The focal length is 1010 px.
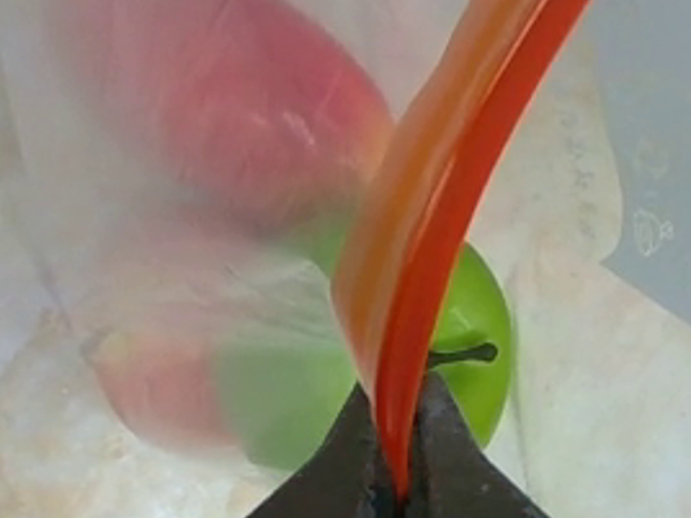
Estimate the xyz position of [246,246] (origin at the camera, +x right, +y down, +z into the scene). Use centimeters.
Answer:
(-3.5, -0.5, 35.8)

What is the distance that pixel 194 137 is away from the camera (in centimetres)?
35.7

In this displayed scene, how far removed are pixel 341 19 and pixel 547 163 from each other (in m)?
0.102

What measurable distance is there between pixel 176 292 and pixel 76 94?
0.254 ft

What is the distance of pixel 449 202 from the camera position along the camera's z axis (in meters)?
0.119

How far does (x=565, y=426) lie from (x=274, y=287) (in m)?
0.139

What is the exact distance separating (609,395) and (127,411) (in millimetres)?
196

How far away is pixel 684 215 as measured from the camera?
42.0 centimetres

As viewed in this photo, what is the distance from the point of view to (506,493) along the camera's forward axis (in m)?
0.100

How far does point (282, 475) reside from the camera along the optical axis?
0.372m

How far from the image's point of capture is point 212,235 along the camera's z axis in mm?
359

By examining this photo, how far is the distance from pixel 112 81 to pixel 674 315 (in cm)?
24.8

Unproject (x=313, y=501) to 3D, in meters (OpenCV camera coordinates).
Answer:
(-0.003, 0.023, 0.097)

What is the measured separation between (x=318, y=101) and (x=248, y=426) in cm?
12.0

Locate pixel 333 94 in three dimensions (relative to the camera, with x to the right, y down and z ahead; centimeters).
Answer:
(-0.4, -6.0, 37.0)

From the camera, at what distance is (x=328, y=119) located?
0.367m

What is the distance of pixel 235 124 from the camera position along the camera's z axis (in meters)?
0.357

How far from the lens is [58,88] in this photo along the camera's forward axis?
355mm
